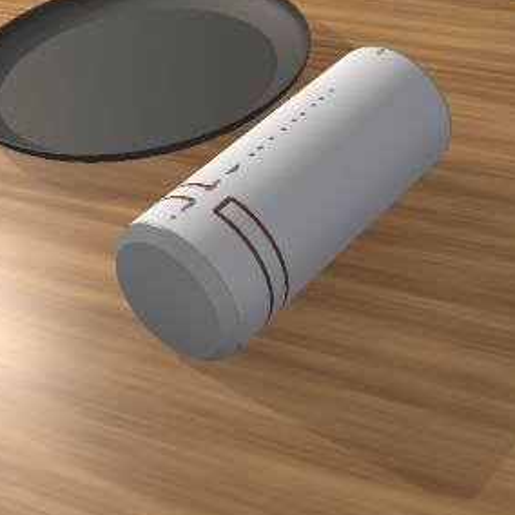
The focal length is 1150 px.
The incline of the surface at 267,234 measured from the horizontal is 52 deg.
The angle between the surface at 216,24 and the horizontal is 0 deg.
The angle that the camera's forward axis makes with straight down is 51 deg.
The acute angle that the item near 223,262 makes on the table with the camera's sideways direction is 52 deg.
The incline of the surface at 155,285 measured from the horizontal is 90 deg.
